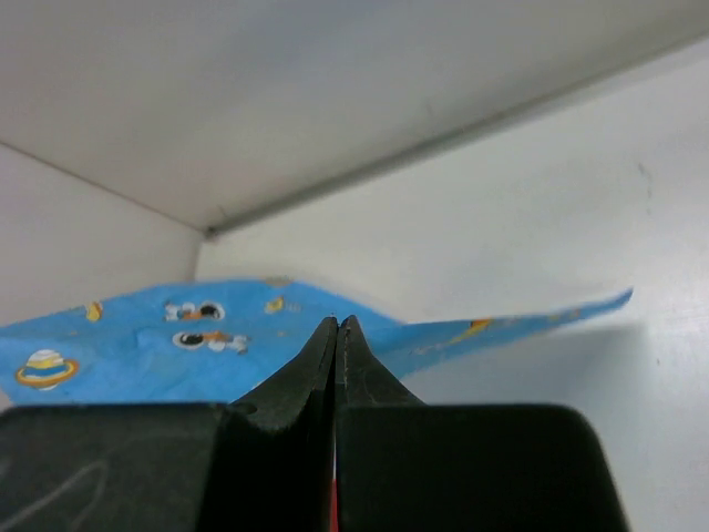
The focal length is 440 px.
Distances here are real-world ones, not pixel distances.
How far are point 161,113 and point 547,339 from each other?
2.016 ft

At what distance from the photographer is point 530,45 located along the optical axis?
0.510 metres

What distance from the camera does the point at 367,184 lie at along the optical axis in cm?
72.3

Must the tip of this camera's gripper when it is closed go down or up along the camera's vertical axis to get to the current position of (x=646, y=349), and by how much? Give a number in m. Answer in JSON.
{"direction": "down", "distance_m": 0.056}

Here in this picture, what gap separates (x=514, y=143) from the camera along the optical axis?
576 millimetres

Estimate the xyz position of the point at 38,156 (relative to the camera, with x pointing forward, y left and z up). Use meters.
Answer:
(0.770, 0.567, 0.200)

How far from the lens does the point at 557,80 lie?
55.0cm

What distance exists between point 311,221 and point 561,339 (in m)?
0.463

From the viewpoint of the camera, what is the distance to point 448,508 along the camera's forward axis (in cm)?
2.9

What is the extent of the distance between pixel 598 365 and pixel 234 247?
0.697 meters

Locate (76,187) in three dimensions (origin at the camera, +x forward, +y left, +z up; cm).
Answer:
(82.2, 53.0, 15.4)

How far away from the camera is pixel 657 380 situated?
0.395 meters

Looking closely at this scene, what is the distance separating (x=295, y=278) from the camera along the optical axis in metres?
0.750

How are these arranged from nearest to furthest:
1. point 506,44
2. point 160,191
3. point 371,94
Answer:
point 506,44
point 371,94
point 160,191

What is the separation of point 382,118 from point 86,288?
617 millimetres

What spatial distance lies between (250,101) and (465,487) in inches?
26.03

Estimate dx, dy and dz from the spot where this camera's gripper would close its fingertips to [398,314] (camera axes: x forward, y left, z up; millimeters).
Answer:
(445, -61, -42)

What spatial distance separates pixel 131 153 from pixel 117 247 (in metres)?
0.213

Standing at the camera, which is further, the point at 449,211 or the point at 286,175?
the point at 286,175

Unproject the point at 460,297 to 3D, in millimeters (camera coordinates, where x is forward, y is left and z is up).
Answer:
(545, -129, -35)

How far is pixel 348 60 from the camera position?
21.53 inches

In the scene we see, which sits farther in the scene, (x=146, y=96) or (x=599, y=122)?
(x=146, y=96)

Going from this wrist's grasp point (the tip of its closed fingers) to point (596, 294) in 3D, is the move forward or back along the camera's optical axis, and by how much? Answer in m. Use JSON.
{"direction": "forward", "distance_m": 0.302}

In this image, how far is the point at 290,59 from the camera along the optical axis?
21.66 inches

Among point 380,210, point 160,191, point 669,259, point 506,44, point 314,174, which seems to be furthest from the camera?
point 160,191

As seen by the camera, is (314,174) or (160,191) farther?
(160,191)

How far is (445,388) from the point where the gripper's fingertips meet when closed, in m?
0.402
